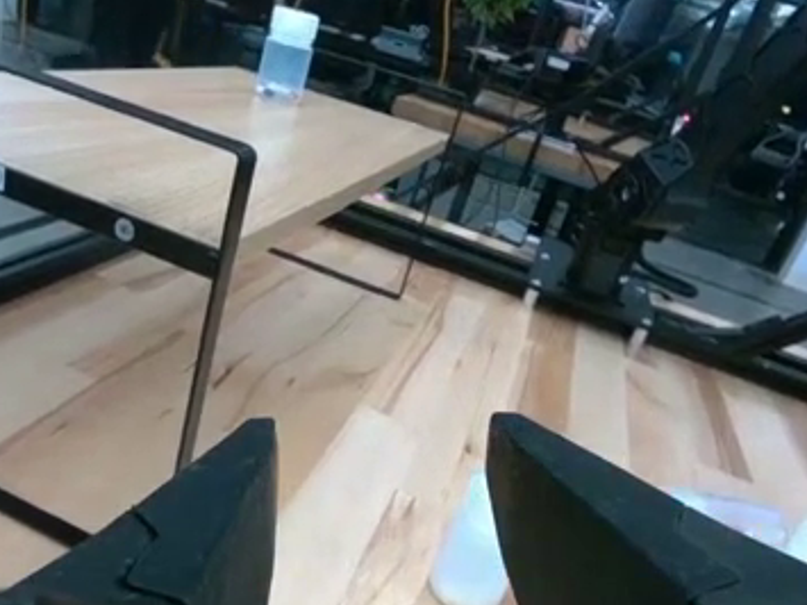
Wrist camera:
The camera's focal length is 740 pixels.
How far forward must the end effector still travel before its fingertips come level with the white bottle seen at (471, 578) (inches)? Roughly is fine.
About 7 inches
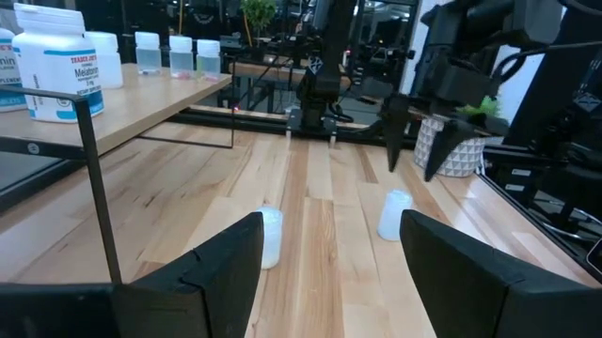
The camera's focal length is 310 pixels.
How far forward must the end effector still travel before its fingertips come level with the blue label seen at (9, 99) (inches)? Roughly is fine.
About 6 inches
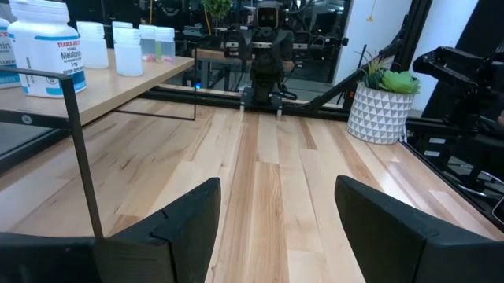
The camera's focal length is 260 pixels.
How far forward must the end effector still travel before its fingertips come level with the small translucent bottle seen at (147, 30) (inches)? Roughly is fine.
About 15 inches
